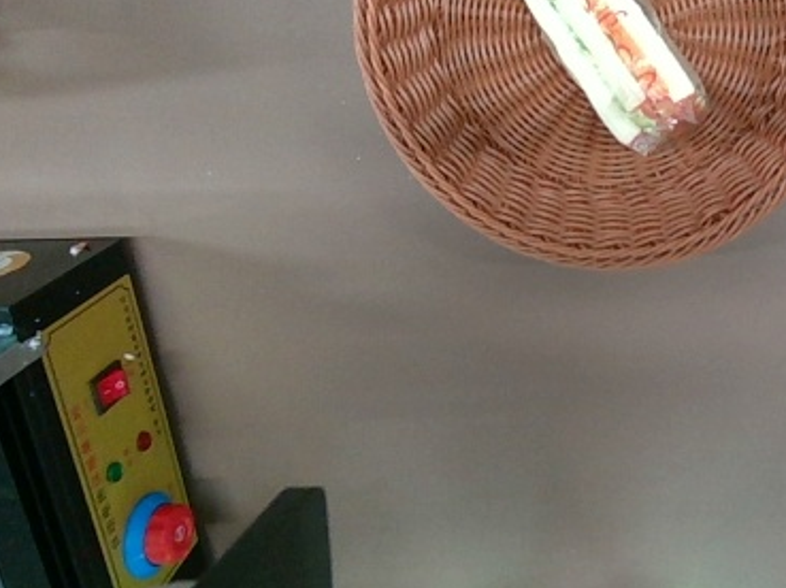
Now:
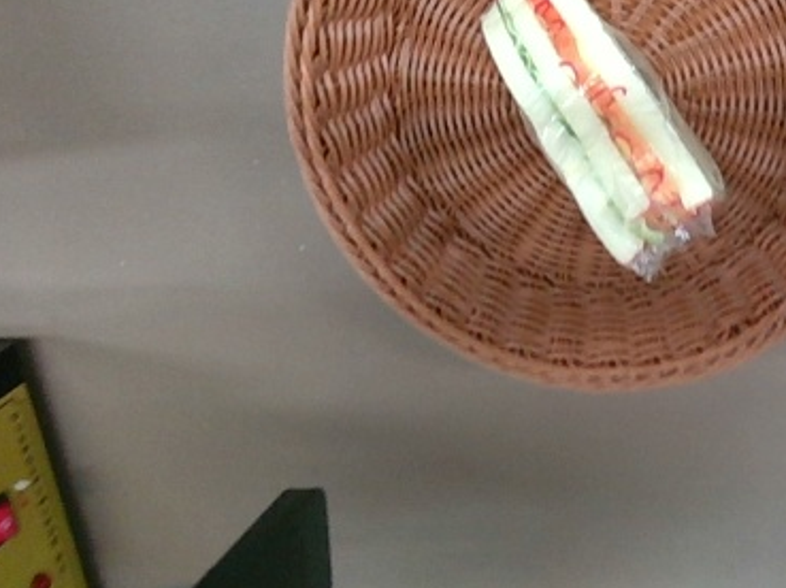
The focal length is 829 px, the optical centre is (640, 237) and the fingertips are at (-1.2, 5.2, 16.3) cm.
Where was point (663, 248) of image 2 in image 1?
[656, 130]
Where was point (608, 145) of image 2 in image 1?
[612, 55]
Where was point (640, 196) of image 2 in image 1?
[638, 92]
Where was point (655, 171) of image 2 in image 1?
[649, 73]
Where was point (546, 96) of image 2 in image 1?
[563, 20]
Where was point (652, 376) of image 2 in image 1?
[649, 256]
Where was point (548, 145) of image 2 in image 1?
[565, 58]
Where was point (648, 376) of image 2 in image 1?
[646, 256]
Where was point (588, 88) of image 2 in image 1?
[597, 12]
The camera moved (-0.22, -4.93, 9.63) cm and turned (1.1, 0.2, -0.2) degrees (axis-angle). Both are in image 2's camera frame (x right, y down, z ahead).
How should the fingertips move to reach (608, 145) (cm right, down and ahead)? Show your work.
Match in image 1: (612, 55)
Lens distortion: small
With the camera's turn undone = (612, 55) rotated by (-1.1, -0.2, 0.2) degrees = (610, 71)
Shift in y = 71 − 145 = -74 px
Pixels from centre = 71 − 237 = -166 px
Depth = (focal length × move down − pixels from centre × move ahead) ÷ shift = (829 × (-4.93) − (-166) × 9.63) ÷ (-74) = (-4086.97 − (-1598.58)) ÷ (-74) = -2488.39 ÷ (-74) = 33.6 cm
Right of the camera = (x − centre x) × depth ÷ focal length = (608 − 640) × 33.6 ÷ 829 = -1.3 cm
Down from the camera = (y − centre y) × depth ÷ focal length = (145 − 237) × 33.6 ÷ 829 = -3.7 cm
Offset = (right, down, depth) − fingertips = (-1.3, -3.7, 33.6) − (-1.2, 5.2, 16.3) = (-0.1, -8.9, 17.3) cm
Would closing now pinch that exact spot? no
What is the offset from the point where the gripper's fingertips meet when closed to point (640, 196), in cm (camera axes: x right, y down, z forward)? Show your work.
Match in image 1: (638, 92)
Lens distortion: small
With the camera's turn undone = (638, 92) rotated by (-1.1, -0.2, 0.2) degrees = (636, 108)
Shift in y = 108 − 196 = -88 px
Pixels from centre = 108 − 237 = -129 px
Depth = (focal length × move down − pixels from centre × move ahead) ÷ shift = (829 × (-4.93) − (-129) × 9.63) ÷ (-88) = (-4086.97 − (-1242.27)) ÷ (-88) = -2844.7 ÷ (-88) = 32.3 cm
Right of the camera = (x − centre x) × depth ÷ focal length = (640 − 640) × 32.3 ÷ 829 = 0.0 cm
Down from the camera = (y − centre y) × depth ÷ focal length = (196 − 237) × 32.3 ÷ 829 = -1.6 cm
Offset = (right, down, depth) − fingertips = (0.0, -1.6, 32.3) − (-1.2, 5.2, 16.3) = (1.2, -6.8, 16.0) cm
Would closing now pinch that exact spot? no
